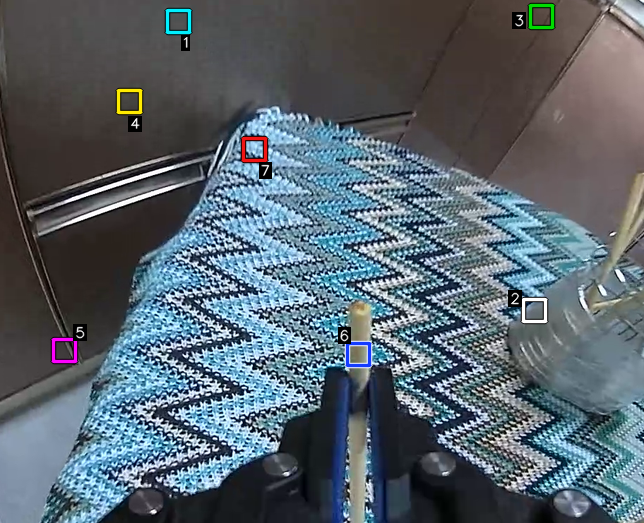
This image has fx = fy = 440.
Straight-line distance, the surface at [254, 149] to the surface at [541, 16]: 63.4 cm.
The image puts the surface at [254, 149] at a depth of 41.5 cm.
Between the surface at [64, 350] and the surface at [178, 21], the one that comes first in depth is the surface at [178, 21].
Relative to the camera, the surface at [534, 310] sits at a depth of 33.0 cm.
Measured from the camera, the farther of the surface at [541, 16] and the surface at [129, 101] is the surface at [541, 16].
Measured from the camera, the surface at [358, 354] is 12.3 cm away.
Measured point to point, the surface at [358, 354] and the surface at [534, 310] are 26.6 cm apart.
